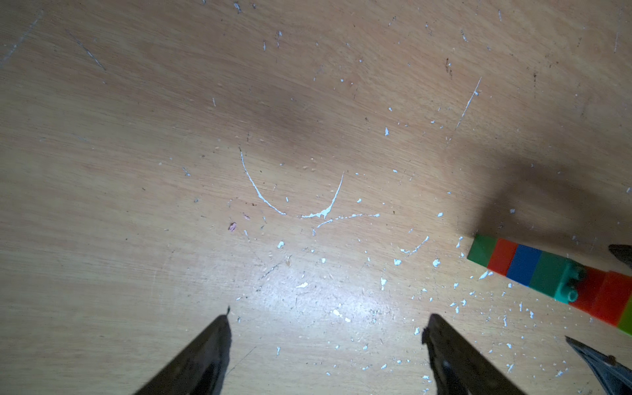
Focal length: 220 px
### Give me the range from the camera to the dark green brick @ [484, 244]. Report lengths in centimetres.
Its depth is about 24.9 centimetres.

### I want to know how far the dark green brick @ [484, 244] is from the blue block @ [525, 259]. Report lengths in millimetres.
~53 millimetres

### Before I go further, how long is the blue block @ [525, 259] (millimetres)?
It comes to about 31 millimetres.

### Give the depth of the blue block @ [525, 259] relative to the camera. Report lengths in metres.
It's roughly 0.196 metres from the lens.

